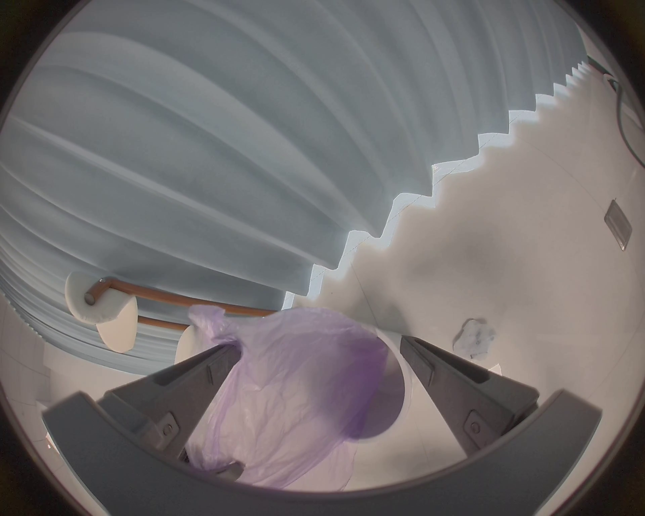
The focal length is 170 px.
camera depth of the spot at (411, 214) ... 53 cm
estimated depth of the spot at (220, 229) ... 45 cm
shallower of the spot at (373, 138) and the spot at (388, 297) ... The spot at (373, 138)
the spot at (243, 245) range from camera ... 51 cm
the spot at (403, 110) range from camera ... 29 cm
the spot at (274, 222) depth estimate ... 44 cm
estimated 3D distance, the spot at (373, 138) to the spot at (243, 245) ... 46 cm
